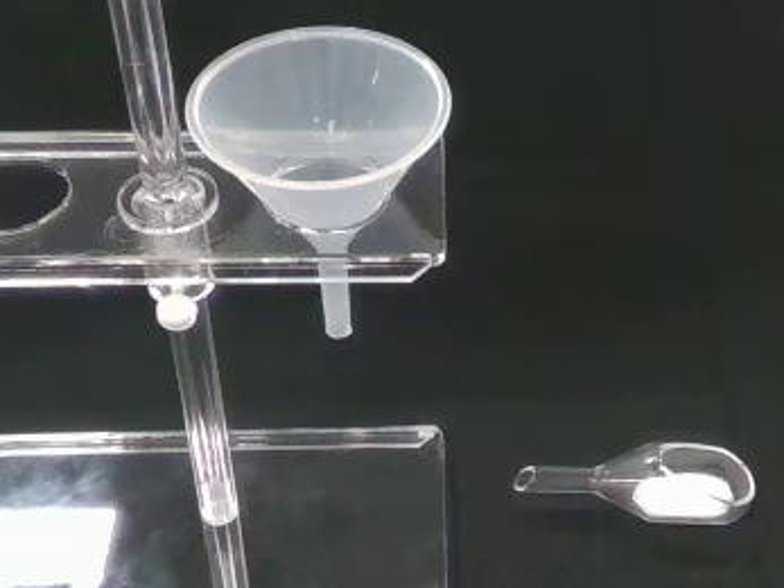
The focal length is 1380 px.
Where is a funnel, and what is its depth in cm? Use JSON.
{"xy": [317, 127], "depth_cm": 50.7}
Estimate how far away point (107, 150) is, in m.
0.508
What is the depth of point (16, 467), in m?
0.631
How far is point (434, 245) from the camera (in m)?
0.472
